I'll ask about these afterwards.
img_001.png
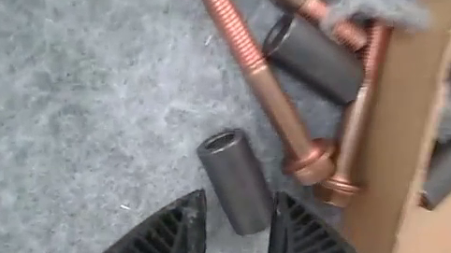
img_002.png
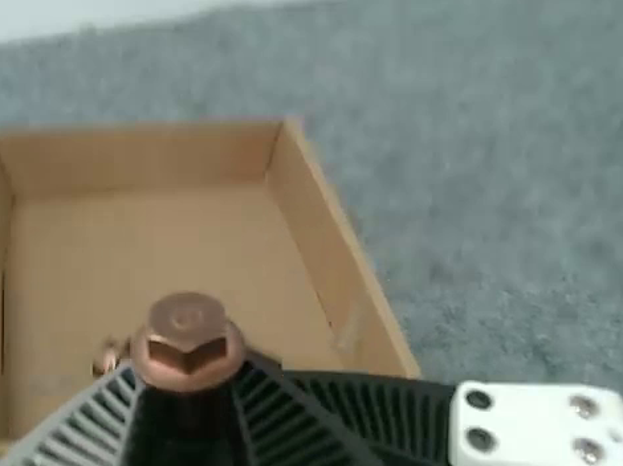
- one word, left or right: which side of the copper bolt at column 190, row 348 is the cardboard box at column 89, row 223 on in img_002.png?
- Left
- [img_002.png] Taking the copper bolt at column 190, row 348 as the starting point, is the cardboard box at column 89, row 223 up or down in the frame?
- Up
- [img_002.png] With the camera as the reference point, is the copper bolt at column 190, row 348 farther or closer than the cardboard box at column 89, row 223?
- Closer
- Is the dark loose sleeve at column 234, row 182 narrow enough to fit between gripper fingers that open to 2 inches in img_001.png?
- Yes
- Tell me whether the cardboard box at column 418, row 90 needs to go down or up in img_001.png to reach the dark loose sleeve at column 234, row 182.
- Down
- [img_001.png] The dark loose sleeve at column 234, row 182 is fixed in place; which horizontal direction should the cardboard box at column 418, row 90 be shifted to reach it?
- Left
